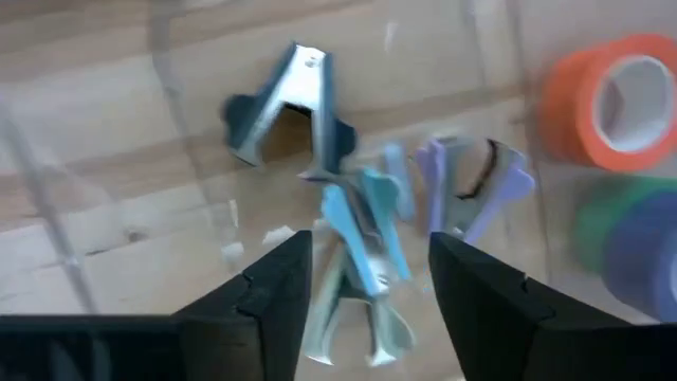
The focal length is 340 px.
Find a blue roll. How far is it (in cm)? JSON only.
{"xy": [640, 245], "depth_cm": 15.0}
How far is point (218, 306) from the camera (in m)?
0.061
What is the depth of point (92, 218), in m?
0.152
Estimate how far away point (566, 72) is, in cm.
15.8
